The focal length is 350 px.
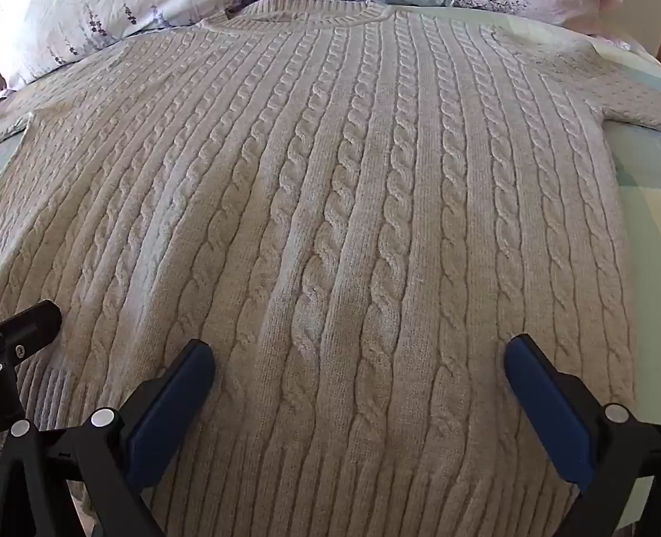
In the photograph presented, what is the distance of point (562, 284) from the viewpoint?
0.114m

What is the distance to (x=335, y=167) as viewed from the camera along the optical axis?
15.8cm

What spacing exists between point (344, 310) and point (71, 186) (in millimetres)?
191

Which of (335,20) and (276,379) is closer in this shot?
(276,379)

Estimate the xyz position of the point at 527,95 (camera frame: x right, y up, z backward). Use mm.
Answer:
(134, 118, -190)

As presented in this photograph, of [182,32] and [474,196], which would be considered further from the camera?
[182,32]

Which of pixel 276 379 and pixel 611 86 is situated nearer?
pixel 276 379

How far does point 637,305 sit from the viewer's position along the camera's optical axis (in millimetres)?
107

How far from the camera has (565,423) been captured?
0.063 m

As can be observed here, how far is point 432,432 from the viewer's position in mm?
93

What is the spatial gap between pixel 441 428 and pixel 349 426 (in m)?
0.027

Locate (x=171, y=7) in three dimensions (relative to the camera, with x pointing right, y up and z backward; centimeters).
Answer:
(-20.9, 31.5, -31.1)

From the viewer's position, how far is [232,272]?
5.17 inches

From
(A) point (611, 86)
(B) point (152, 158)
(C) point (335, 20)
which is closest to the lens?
(B) point (152, 158)

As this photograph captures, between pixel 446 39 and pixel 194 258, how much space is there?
0.911 feet

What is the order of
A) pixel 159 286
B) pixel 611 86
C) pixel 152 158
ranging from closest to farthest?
pixel 159 286
pixel 152 158
pixel 611 86

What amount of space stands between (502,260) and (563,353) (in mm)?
43

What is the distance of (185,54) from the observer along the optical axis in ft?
0.919

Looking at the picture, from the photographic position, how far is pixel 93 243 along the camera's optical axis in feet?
0.485

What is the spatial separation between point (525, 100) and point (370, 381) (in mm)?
203

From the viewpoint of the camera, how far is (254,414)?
0.101 metres

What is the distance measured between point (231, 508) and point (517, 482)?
86mm

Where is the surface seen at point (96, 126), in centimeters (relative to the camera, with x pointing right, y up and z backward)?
(-18.6, 10.5, -21.1)
